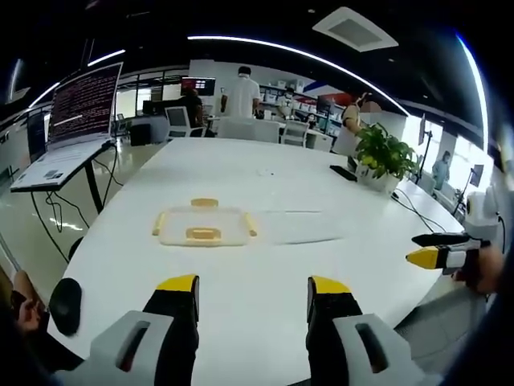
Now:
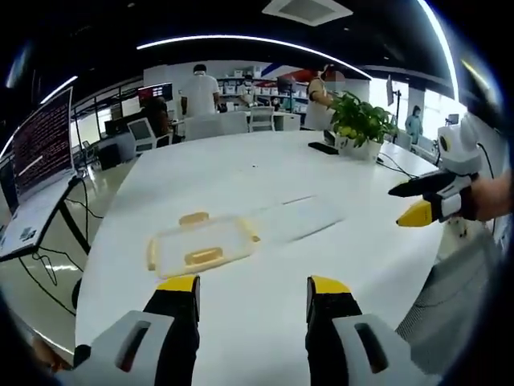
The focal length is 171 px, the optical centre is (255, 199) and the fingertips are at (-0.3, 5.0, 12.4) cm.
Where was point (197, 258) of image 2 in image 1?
[197, 234]
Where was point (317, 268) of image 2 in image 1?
[315, 271]
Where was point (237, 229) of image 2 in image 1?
[239, 221]
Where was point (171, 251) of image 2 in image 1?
[176, 225]
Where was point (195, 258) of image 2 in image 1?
[195, 233]
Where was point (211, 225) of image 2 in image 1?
[218, 212]
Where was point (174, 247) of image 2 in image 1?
[180, 222]
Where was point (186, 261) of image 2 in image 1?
[187, 234]
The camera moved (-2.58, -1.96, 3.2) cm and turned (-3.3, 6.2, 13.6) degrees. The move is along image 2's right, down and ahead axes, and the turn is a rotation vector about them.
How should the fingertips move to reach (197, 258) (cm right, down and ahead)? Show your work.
Same point in image 1: (197, 234)
Lens distortion: too large to triangulate
Depth by eye ≈ 23.2 cm
Right of the camera ≈ -8.5 cm
Down from the camera ≈ 8.8 cm
From the fingertips = (right, down, depth) - fingertips = (-8.5, 8.8, 23.2) - (-0.3, 5.0, 12.4) = (-8.2, 3.8, 10.8) cm
Between the fingers? no
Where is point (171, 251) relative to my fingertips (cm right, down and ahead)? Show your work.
Same point in image 1: (176, 225)
Lens distortion: too large to triangulate
Depth by eye ≈ 26.7 cm
Right of the camera ≈ -14.9 cm
Down from the camera ≈ 9.3 cm
From the fingertips = (right, down, depth) - fingertips = (-14.9, 9.3, 26.7) - (-0.3, 5.0, 12.4) = (-14.6, 4.3, 14.3) cm
Between the fingers? no
